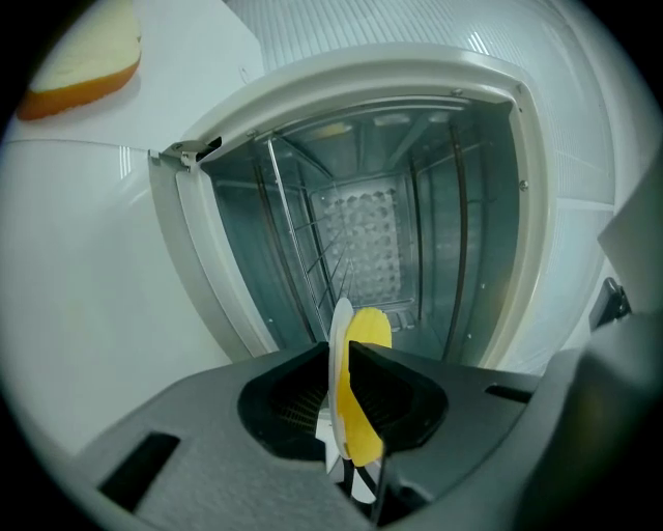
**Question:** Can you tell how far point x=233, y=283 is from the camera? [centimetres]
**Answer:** 11.3 cm

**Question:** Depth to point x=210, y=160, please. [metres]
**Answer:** 0.083 m

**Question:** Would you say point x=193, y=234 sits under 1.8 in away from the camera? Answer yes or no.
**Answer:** No

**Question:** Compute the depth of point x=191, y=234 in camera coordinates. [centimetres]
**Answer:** 9.4 cm

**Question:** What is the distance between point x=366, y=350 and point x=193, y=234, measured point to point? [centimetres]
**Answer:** 14.6 cm

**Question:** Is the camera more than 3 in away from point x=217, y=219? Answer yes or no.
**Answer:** Yes

